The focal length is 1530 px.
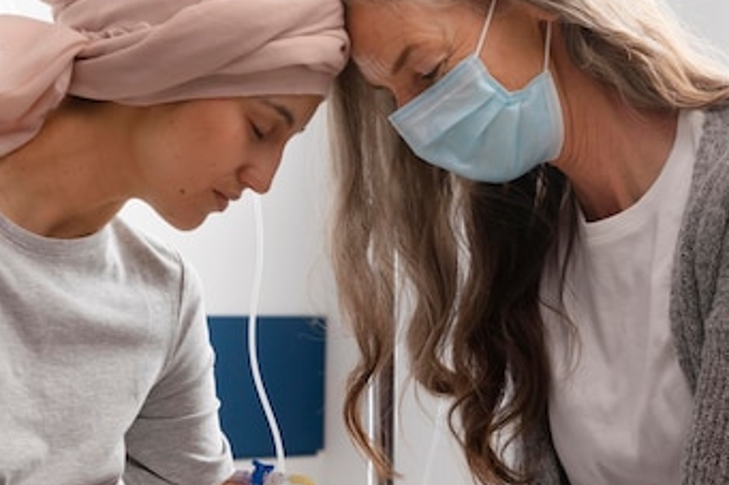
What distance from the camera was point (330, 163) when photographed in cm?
172

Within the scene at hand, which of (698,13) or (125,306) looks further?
(698,13)

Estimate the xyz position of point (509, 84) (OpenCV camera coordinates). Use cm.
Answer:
(14, -15, 146)

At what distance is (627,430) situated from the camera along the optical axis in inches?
57.6

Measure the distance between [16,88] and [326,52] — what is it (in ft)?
0.93

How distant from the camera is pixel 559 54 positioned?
58.4 inches

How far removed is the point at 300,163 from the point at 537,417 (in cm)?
139

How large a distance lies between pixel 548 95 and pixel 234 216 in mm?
1316

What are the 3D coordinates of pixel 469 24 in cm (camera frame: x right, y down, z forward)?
(10, -21, 145)

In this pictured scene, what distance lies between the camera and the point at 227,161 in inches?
56.1

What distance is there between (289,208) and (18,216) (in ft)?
4.92

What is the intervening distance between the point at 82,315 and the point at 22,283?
7 cm

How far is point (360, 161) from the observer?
1.69 m

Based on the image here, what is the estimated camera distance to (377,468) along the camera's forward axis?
5.79 feet

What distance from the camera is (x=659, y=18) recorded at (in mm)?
1499

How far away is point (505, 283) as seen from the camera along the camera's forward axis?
1626mm

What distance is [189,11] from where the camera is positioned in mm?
1347

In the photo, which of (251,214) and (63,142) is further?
(251,214)

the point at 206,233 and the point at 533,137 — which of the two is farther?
the point at 206,233

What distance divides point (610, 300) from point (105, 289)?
49 cm

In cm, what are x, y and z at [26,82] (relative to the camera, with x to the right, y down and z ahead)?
(-30, -14, 136)
